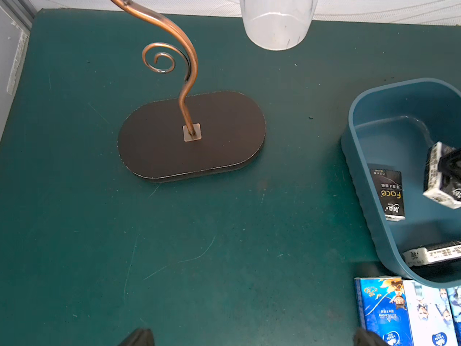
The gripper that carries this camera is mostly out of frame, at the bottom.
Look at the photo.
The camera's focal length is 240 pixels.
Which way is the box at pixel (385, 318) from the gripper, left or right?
right
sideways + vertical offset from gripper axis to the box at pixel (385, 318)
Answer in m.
0.152 right, then 0.149 down
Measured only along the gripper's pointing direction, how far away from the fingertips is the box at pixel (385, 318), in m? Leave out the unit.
0.136
